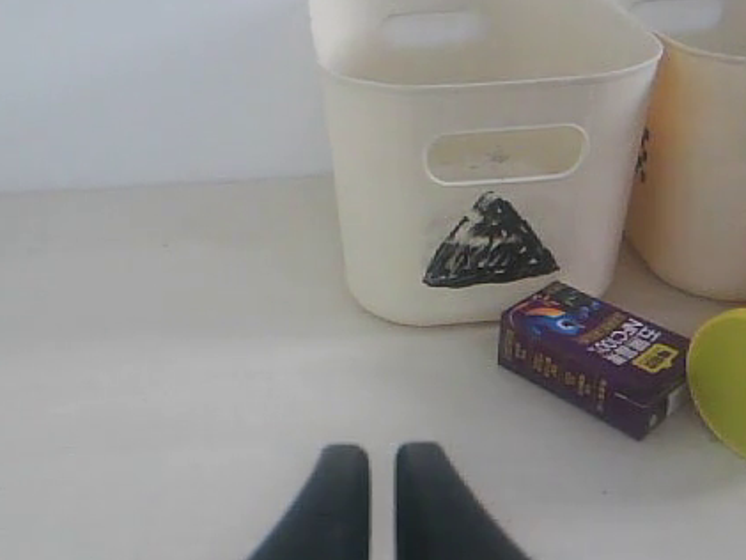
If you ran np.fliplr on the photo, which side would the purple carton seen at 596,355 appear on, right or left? left
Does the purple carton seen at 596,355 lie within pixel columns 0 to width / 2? no
